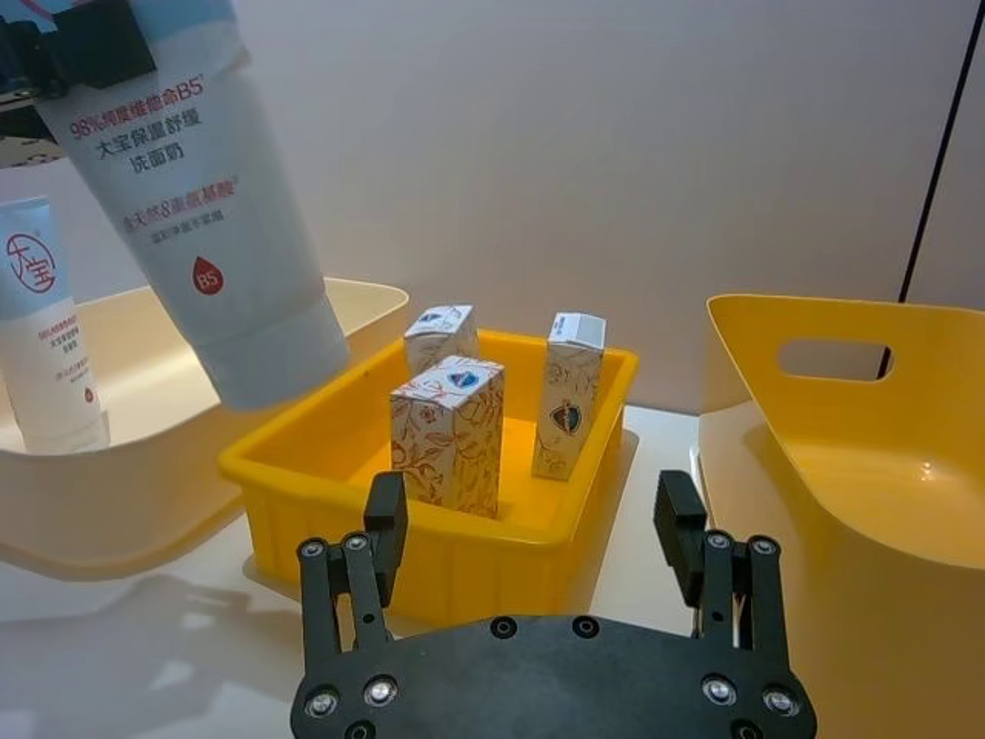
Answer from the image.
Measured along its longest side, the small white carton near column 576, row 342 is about 11.2 cm.
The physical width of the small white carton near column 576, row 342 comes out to 3.3 cm.
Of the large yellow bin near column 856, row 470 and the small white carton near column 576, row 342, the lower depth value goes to the small white carton.
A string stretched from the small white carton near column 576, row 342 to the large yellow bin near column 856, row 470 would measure 24.3 cm.
